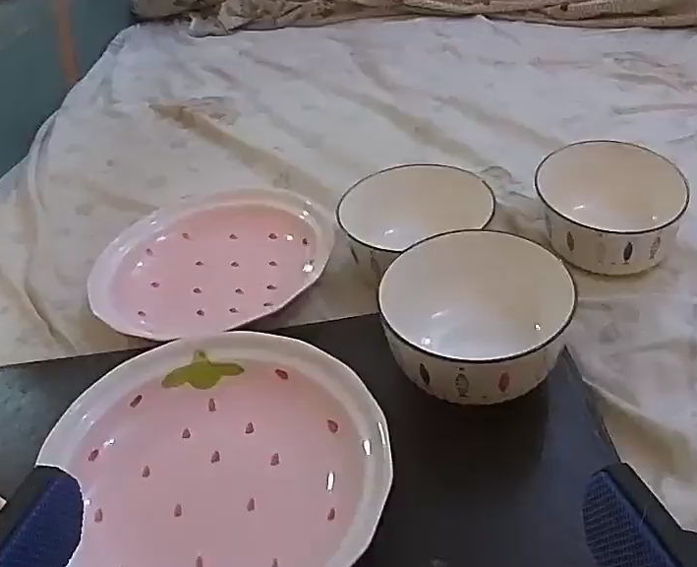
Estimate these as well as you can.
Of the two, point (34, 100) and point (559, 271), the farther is point (34, 100).
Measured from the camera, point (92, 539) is 0.287 m away.
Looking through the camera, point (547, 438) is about 0.318 m away.
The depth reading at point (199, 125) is 0.690 m.
